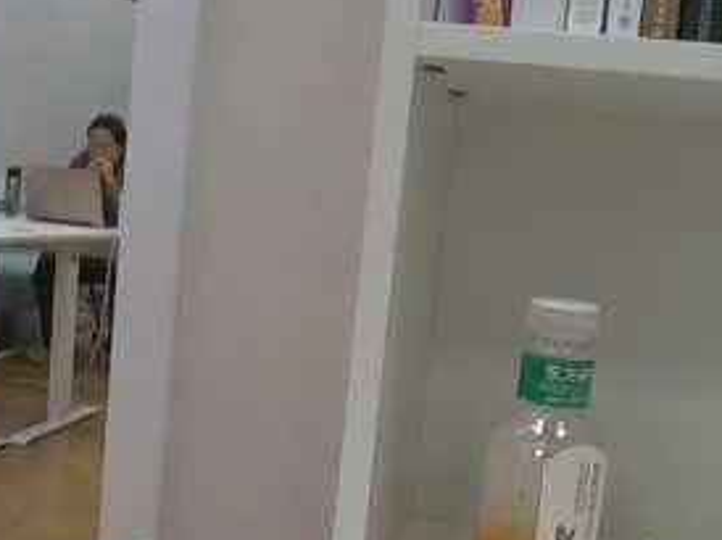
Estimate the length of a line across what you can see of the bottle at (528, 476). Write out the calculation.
Physical size: about 6.8 cm
Endpoints: (483, 471), (605, 487)
Size in the image = sqrt((605 - 483)^2 + (487 - 471)^2) = 123 px
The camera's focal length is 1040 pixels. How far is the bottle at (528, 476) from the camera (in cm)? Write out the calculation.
Depth = focal length * physical size / size in the image = 1040 * 6.8 / 123 = 57.5 cm
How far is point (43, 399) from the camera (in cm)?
416.3
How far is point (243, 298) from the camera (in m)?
0.849
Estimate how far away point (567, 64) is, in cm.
53.3
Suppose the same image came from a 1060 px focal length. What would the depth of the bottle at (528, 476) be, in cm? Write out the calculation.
Depth = focal length * physical size / size in the image = 1060 * 6.8 / 123 = 58.6 cm
